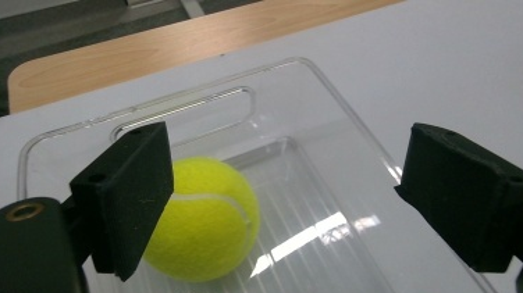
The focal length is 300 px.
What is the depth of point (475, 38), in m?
0.315
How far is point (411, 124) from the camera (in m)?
0.252
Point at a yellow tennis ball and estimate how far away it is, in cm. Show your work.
Pixel: (205, 217)
Endpoints: (189, 281), (226, 164)
Size in pixels = √((226 - 189)² + (281 - 164)²) = 123 px
True size ≈ 6.3 cm
Depth = focal length · true size / size in pixels = 300 · 6.3 / 123 = 15.4 cm
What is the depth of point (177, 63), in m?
0.322
